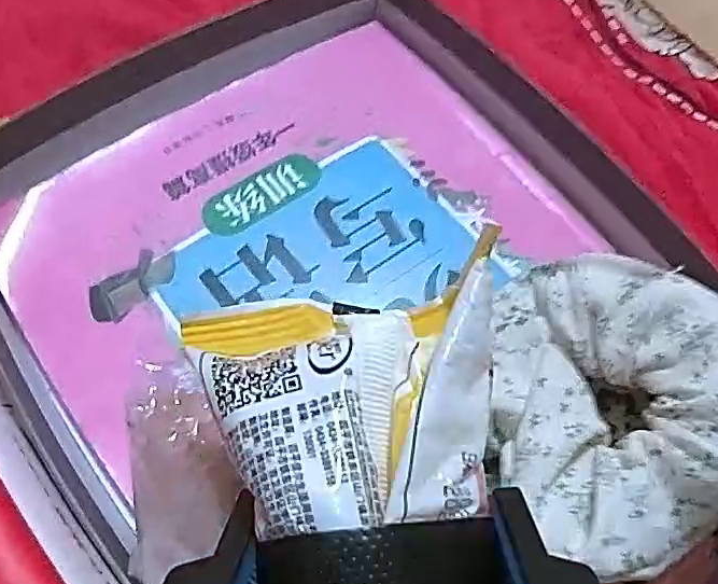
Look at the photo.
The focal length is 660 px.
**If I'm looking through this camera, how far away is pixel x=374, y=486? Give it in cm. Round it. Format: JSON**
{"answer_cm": 9}

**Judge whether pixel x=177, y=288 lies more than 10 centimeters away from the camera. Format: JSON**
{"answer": true}

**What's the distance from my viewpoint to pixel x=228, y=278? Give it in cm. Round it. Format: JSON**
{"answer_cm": 24}

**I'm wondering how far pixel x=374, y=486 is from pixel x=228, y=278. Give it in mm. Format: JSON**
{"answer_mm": 155}

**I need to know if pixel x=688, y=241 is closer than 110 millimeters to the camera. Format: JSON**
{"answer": false}

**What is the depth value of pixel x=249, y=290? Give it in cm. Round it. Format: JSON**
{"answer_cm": 24}

